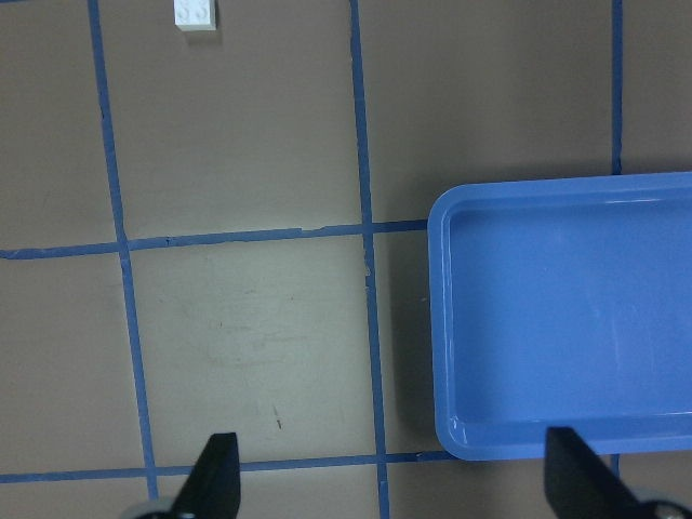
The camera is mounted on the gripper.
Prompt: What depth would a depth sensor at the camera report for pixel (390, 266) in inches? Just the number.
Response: 19.3

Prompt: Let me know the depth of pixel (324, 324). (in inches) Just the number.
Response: 19.6

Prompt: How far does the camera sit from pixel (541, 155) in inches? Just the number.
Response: 18.7

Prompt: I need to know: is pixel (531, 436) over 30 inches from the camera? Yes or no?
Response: No

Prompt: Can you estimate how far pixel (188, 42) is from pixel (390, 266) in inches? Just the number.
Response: 11.2

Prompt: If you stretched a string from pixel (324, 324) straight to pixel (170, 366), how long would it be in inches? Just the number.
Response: 6.4

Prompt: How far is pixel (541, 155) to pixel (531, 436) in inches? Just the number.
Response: 10.7

